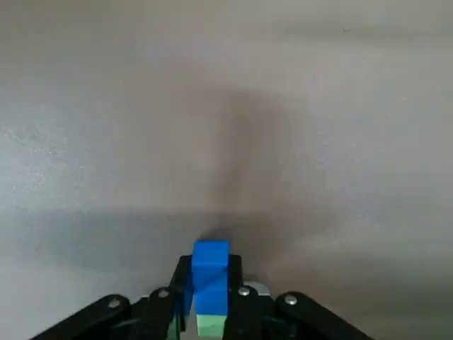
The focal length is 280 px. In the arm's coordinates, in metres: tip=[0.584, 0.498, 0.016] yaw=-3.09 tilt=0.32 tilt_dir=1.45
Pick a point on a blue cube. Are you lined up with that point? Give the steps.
Blue cube: at (210, 264)
Going straight down, the gripper lands at: (212, 267)
Error right in the picture ≈ 0.002 m
Error up in the picture ≈ 0.015 m
Picture right, in the arm's axes = (cos(yaw), sin(yaw)) = (cos(-3.09), sin(-3.09)) = (-0.999, -0.052)
Picture up, in the arm's axes = (-sin(yaw), cos(yaw)) = (0.052, -0.999)
Move = error right × picture right + error up × picture up = 0.002 × (-0.999, -0.052) + 0.015 × (0.052, -0.999) = (-0.001, -0.015) m
Goal = tip + move = (0.584, 0.498) + (-0.001, -0.015) = (0.583, 0.483) m
Distance to move = √((-0.001)² + (-0.015)²) = 0.015 m
Lined up (within 0.02 m)? 0.015 < 0.02, so yes
